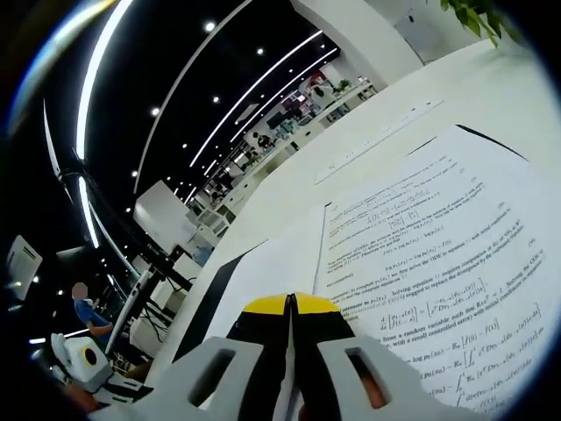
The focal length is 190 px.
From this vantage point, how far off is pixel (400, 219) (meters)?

About 0.12 meters.

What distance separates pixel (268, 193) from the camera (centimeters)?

About 63 centimeters.

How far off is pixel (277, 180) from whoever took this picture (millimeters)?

About 703 millimeters.

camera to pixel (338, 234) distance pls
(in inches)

About 7 inches.

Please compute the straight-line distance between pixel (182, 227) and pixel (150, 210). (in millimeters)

About 981 millimeters.

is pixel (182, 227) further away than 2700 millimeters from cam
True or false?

True.

